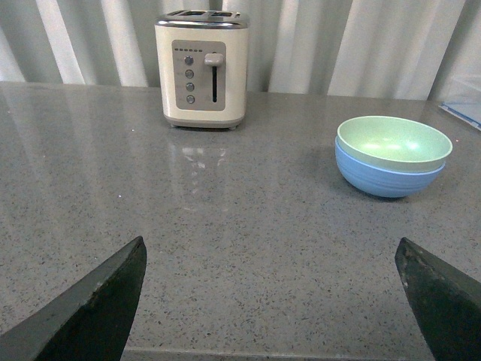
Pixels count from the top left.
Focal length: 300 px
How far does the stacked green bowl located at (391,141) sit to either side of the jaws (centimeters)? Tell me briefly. Looks like 21.6 centimeters right.
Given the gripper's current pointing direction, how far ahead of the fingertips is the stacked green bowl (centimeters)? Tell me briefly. Roughly 33.7 centimeters.
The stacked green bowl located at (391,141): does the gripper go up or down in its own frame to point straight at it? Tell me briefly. Move down.
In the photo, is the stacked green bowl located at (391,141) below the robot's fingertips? No.
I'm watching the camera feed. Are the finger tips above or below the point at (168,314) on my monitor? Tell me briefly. In the photo, the finger tips are above the point at (168,314).
